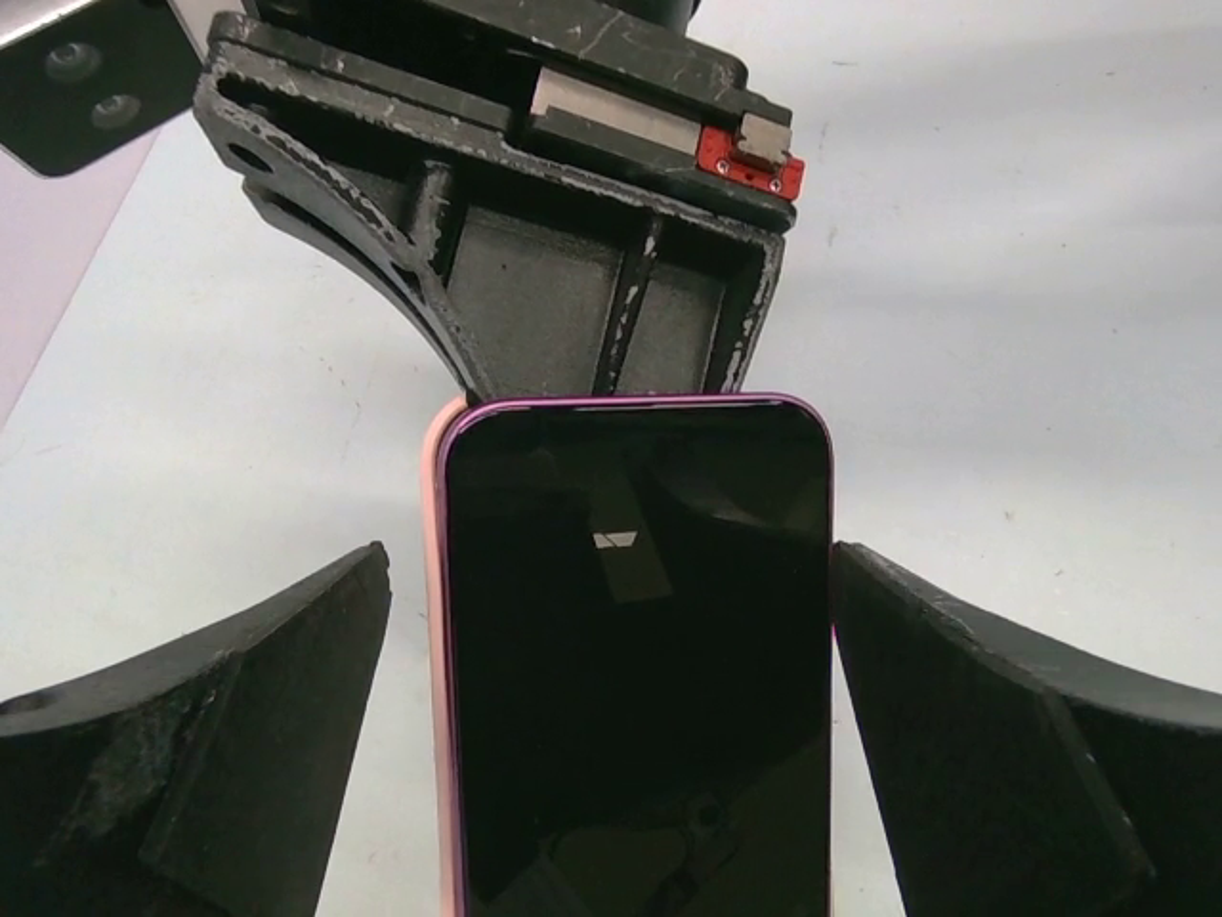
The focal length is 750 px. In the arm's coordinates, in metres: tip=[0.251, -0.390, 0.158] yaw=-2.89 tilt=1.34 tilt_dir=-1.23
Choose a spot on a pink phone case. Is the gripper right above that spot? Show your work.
Pink phone case: pixel (440, 663)
Where the gripper would land: (608, 553)
Offset right in the picture ≈ -0.018 m
Offset up in the picture ≈ -0.026 m
Picture right, in the arm's axes = (cos(yaw), sin(yaw)) = (cos(-2.89), sin(-2.89)) = (-0.969, -0.249)
Picture up, in the arm's axes = (-sin(yaw), cos(yaw)) = (0.249, -0.969)
Move = offset right · picture right + offset up · picture up = -0.018 · (-0.969, -0.249) + (-0.026) · (0.249, -0.969) = (0.011, 0.030) m
New position = tip + move = (0.251, -0.390) + (0.011, 0.030) = (0.262, -0.360) m
Distance to move = √(0.011² + 0.030²) = 0.032 m
Lined up (within 0.02 m)? 0.032 ≥ 0.02, so no
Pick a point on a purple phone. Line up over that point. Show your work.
Purple phone: pixel (631, 619)
Where the gripper would land: (608, 553)
Offset right in the picture ≈ 0.010 m
Offset up in the picture ≈ -0.018 m
Picture right, in the arm's axes = (cos(yaw), sin(yaw)) = (cos(-2.89), sin(-2.89)) = (-0.969, -0.249)
Picture up, in the arm's axes = (-sin(yaw), cos(yaw)) = (0.249, -0.969)
Move = offset right · picture right + offset up · picture up = 0.010 · (-0.969, -0.249) + (-0.018) · (0.249, -0.969) = (-0.014, 0.015) m
New position = tip + move = (0.251, -0.390) + (-0.014, 0.015) = (0.237, -0.375) m
Distance to move = √((-0.014)² + 0.015²) = 0.021 m
Already lined up (within 0.02 m)? 0.021 ≥ 0.02, so no
